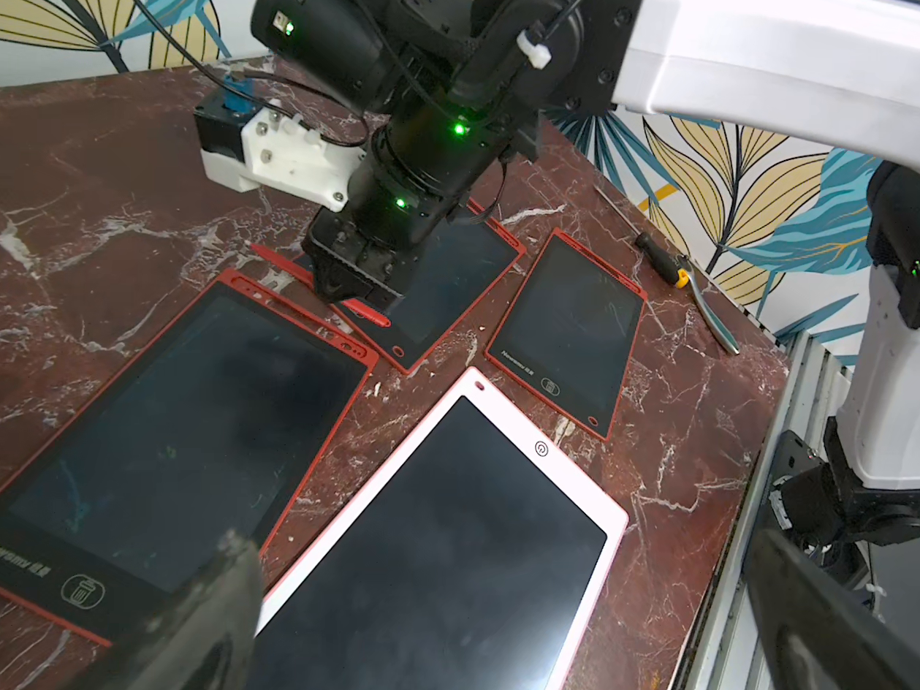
**Question:** Ignoring left-right and up-down, how far ahead of the fingers along the tool axis is the red tablet at (185, 455)? Tell me briefly.
**Answer:** Roughly 176 mm ahead of the tips.

**Question:** How far must the arm move sideways so the gripper is aligned with the red tablet at (185, 455)? Tell me briefly.
**Answer:** Around 210 mm left.

